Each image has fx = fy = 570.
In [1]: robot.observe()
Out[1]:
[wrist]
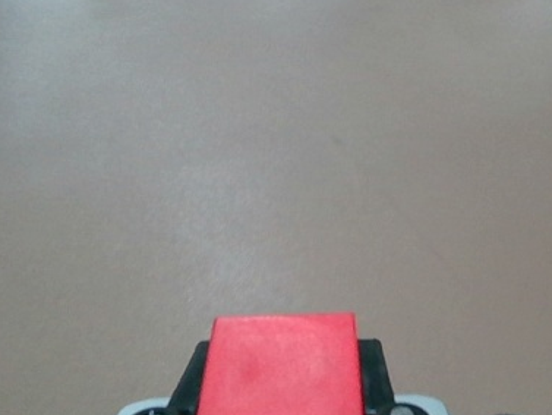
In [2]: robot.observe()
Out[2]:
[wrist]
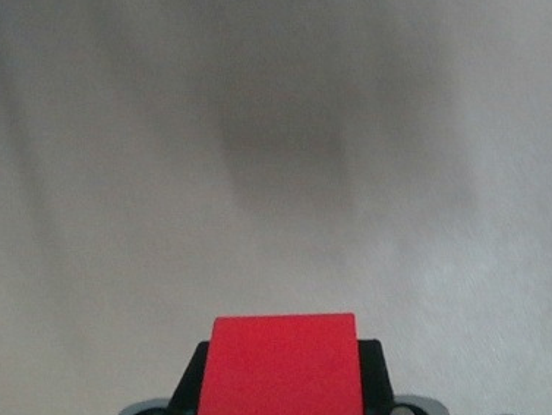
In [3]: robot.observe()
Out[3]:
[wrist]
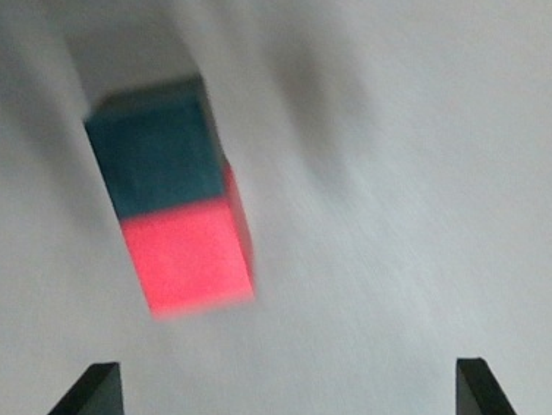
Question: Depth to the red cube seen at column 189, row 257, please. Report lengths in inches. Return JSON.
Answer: {"result_in": 7.3}

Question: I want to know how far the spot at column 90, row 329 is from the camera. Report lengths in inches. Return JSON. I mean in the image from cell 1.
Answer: {"result_in": 7.7}

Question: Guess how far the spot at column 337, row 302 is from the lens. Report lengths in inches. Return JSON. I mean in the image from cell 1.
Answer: {"result_in": 7.8}

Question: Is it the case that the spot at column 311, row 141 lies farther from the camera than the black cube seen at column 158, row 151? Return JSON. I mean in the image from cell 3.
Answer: {"result": true}

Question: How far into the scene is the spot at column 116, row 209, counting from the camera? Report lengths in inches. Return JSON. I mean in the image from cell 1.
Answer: {"result_in": 9.7}

